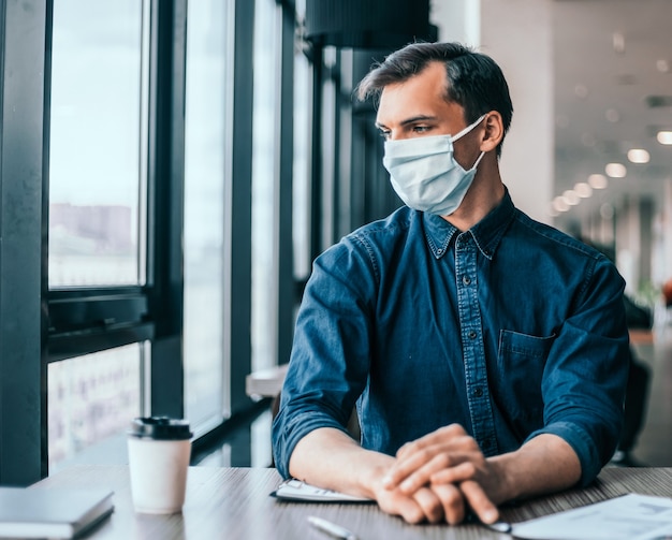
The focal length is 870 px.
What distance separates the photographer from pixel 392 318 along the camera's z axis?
61.3 inches

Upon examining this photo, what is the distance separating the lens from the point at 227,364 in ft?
11.5

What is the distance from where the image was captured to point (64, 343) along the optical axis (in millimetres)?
1892

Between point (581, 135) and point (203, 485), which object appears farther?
point (581, 135)

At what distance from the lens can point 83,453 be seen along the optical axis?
2150 millimetres

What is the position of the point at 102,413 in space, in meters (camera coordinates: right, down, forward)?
(-0.61, 0.38, 2.28)

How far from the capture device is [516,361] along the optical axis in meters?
1.51

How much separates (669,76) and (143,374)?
25.0 feet

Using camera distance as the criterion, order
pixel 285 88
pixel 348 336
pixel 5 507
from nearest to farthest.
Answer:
pixel 5 507
pixel 348 336
pixel 285 88

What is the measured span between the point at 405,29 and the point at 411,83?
118 cm

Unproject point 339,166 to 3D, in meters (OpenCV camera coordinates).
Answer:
(0.03, -0.83, 7.04)

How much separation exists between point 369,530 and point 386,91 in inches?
33.9

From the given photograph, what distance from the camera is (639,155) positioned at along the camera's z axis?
621 inches

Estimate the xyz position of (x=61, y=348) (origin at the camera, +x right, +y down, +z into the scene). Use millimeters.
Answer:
(-590, 169, 1870)

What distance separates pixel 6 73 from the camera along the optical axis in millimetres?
1591

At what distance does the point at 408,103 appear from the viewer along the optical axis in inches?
62.9

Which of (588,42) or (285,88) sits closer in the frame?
(285,88)

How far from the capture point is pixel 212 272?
131 inches

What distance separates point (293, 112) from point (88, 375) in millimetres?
2577

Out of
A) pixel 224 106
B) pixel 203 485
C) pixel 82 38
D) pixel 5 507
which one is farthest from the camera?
pixel 224 106

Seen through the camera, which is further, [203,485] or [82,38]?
[82,38]

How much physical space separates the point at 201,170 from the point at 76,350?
1328mm

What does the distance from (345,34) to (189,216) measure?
2.68ft
